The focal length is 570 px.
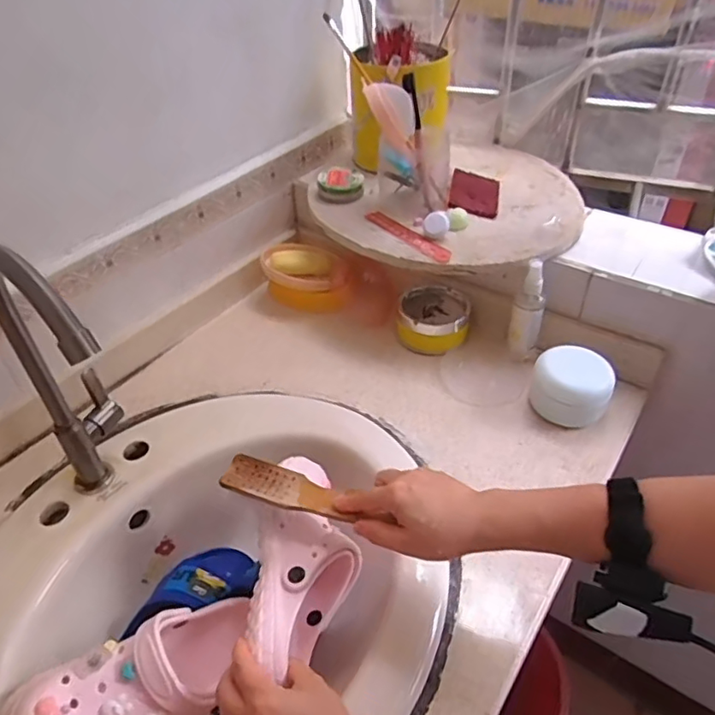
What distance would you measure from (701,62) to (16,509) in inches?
40.86

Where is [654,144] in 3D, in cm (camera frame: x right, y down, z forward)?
(46.9, -33.5, 89.7)

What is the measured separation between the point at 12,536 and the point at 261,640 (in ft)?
0.995

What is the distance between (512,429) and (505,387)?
0.238 feet

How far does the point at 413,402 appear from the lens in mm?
720

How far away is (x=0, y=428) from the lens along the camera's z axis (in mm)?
663

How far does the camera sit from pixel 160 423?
2.297 feet

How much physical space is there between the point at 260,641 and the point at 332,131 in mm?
818

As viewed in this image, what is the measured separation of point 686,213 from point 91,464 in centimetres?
96.6

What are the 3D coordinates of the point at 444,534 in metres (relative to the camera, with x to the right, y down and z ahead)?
(0.066, 0.134, 0.430)

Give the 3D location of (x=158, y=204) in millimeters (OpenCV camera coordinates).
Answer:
(-274, -210, 783)

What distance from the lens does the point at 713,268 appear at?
2.249 feet

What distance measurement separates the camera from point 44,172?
2.244 feet

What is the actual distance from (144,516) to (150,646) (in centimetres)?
18.9

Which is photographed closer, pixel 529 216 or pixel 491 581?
pixel 491 581

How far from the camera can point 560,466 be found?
2.100ft

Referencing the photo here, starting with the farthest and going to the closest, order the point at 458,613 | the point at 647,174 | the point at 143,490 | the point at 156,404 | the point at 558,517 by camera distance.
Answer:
1. the point at 647,174
2. the point at 156,404
3. the point at 143,490
4. the point at 458,613
5. the point at 558,517

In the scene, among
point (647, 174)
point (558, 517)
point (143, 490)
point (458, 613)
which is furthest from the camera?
point (647, 174)

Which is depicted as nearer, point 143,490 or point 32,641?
point 32,641

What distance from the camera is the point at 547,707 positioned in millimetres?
872

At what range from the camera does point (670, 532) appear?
36.9cm

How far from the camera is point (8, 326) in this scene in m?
0.480

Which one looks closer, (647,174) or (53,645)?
(53,645)
